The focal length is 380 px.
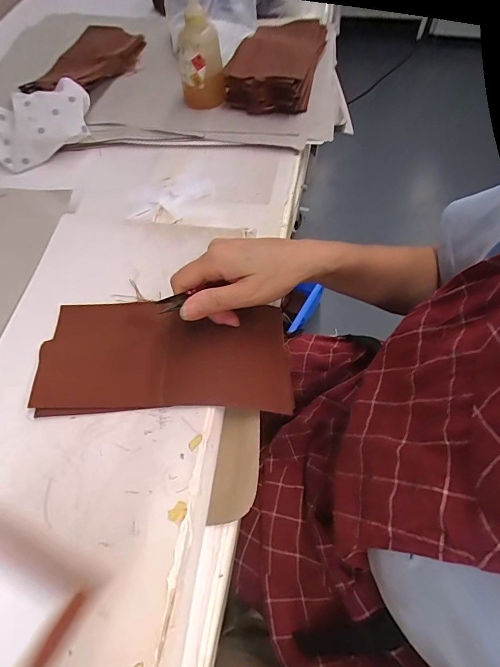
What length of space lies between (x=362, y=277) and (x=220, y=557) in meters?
0.287

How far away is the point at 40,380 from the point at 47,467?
78 millimetres

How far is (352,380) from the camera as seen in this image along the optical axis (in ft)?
1.663

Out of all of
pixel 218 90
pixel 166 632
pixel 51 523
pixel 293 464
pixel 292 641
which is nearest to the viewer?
pixel 166 632

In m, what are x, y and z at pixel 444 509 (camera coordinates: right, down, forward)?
(0.122, 0.110, 0.240)

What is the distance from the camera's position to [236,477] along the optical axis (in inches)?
12.57

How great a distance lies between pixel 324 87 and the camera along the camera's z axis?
1.910 feet

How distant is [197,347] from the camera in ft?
1.135

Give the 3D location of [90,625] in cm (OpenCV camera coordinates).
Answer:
(-10.6, 19.3, 25.1)

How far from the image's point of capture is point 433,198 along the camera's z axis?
1852 millimetres

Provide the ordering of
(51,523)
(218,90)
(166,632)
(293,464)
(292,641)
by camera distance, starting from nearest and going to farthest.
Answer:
1. (166,632)
2. (51,523)
3. (292,641)
4. (293,464)
5. (218,90)

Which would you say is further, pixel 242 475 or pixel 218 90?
pixel 218 90

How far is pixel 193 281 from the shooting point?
1.070 ft

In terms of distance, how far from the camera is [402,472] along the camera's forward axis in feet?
0.908

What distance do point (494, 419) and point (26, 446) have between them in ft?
1.139

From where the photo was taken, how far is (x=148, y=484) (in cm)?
29.3

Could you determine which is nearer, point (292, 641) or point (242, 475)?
point (242, 475)

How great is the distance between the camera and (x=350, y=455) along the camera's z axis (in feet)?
1.076

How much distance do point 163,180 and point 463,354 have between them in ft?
1.372

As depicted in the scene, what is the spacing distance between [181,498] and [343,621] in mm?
258

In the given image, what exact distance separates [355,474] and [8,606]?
25.8cm

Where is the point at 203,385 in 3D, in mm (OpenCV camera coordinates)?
(-41, 45, 331)
